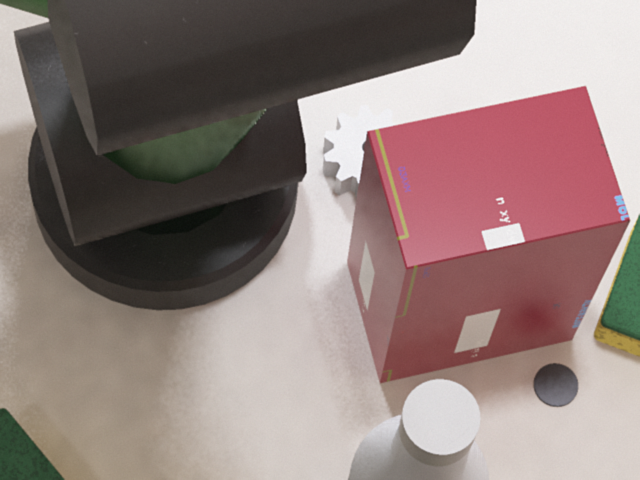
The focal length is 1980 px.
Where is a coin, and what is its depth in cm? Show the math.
Position in the image: (556, 385)
Edges: (533, 385), (578, 385)
Size in the image = 578 - 533 = 45 px
Real size ~ 2.3 cm
Depth = focal length * real size / size in the image = 1980 * 2.3 / 45 = 101.2 cm
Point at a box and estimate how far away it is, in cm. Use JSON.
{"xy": [482, 231], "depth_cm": 86.7}
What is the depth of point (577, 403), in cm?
100.9
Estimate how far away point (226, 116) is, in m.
0.587
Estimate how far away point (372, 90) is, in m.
1.070
